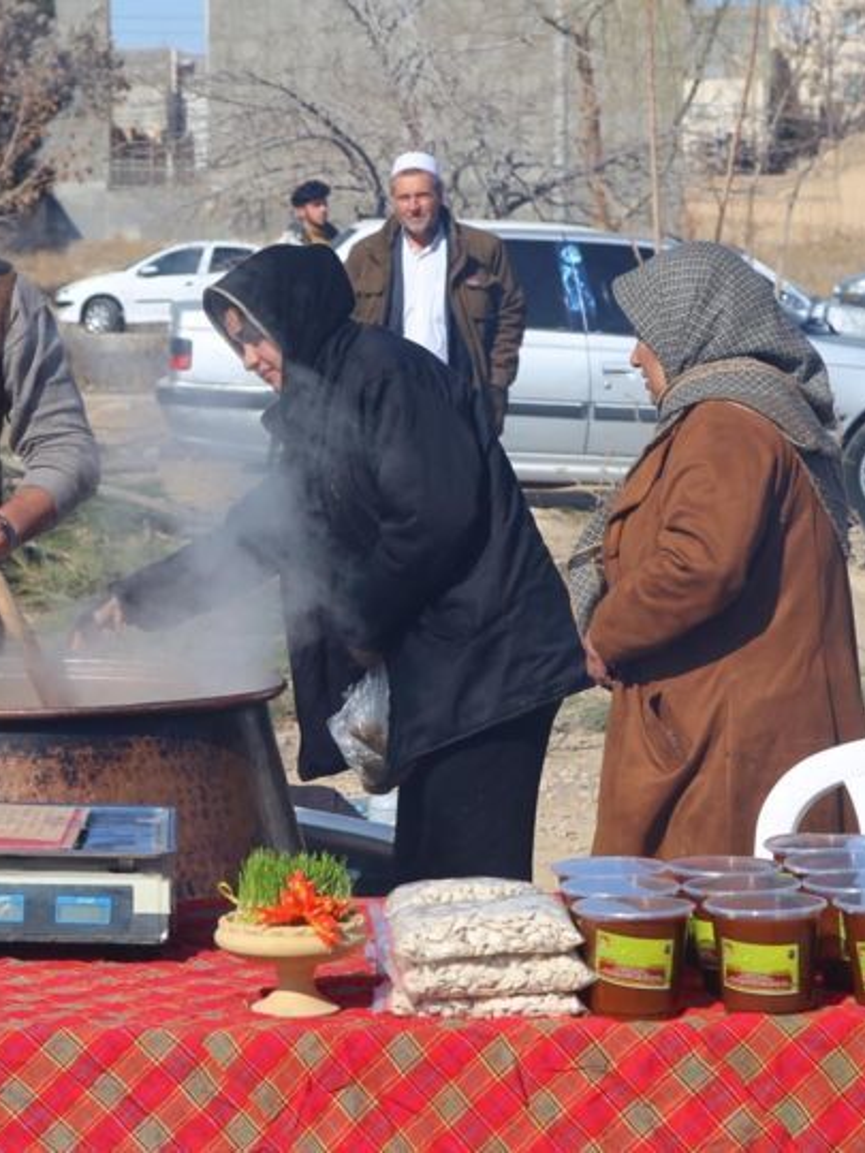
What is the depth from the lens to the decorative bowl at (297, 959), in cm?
276.0
